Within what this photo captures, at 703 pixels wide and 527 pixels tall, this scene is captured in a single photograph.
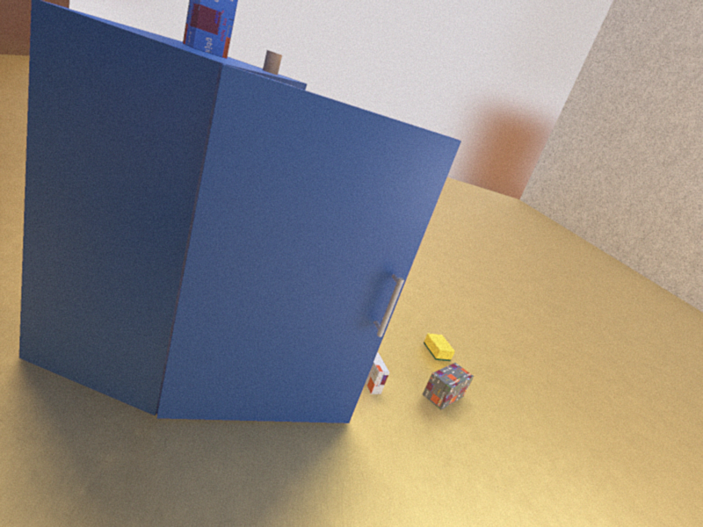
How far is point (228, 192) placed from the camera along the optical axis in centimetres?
67.3

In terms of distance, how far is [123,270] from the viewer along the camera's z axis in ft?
2.428

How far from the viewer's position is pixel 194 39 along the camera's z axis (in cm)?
78.5

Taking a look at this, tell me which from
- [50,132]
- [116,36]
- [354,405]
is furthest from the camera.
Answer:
[354,405]

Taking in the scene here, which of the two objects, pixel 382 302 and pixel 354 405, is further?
pixel 354 405

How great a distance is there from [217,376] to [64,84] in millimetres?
536

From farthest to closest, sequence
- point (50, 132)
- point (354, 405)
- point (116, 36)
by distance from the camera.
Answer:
point (354, 405), point (50, 132), point (116, 36)

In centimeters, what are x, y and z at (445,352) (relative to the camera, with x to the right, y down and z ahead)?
(28.8, 27.2, 133.7)

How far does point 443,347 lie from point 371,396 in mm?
359

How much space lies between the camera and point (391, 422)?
102.1 cm

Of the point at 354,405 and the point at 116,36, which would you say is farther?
the point at 354,405

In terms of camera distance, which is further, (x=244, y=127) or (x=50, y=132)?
(x=50, y=132)

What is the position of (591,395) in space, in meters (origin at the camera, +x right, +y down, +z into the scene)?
(0.792, 0.436, 1.444)

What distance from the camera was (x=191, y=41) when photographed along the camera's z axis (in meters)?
0.804

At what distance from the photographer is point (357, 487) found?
2.700 ft

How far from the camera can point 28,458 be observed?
0.683 meters

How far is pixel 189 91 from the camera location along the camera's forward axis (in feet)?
2.040

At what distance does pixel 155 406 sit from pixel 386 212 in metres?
0.561

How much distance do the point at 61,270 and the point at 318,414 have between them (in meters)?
0.560

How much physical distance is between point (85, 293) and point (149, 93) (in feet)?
1.227

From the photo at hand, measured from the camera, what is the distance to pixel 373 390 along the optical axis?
1.089 meters

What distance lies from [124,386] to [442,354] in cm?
87.3

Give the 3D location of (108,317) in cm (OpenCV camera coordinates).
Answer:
(-43.2, 9.6, 77.8)
